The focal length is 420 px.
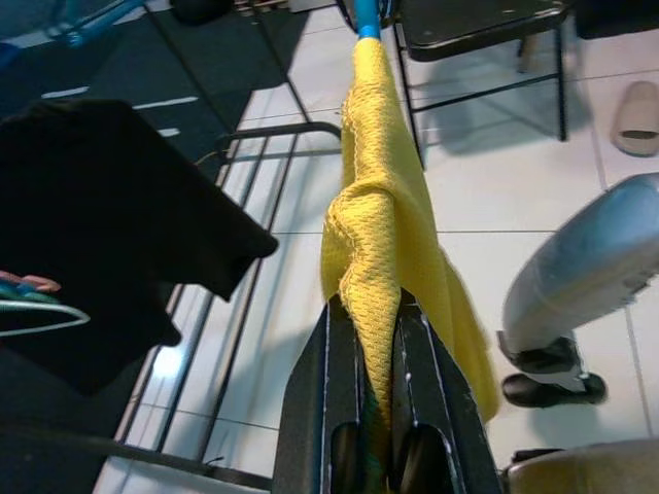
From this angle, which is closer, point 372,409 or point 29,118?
point 372,409

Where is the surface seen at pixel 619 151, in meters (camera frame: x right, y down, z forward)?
(0.737, -0.234, 1.074)

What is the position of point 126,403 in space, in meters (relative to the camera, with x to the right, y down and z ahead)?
(-0.534, 0.418, 1.079)

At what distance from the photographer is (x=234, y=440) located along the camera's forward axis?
37.99 inches

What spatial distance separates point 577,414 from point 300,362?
91.2cm

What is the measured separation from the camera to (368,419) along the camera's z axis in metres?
0.074

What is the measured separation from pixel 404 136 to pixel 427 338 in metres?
0.062

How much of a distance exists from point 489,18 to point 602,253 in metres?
0.731

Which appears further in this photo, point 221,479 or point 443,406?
point 221,479

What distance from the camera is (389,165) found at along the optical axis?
0.106 metres

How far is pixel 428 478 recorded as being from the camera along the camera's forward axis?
65 mm

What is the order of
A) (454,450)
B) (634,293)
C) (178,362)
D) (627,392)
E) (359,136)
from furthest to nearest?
(178,362), (627,392), (634,293), (359,136), (454,450)

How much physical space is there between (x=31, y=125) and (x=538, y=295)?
0.573 m

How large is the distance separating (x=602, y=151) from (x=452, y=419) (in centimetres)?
126.1

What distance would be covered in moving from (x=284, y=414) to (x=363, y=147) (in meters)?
0.068

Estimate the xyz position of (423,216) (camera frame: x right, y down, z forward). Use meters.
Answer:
(0.025, -0.007, 0.116)

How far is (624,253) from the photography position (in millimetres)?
351

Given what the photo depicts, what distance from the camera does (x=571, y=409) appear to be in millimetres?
803

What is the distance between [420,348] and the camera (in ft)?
0.249

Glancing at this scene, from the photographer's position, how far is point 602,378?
32.00 inches

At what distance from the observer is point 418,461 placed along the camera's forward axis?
0.066 metres

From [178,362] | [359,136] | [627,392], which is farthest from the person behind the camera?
[178,362]

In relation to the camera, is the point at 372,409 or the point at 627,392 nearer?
the point at 372,409
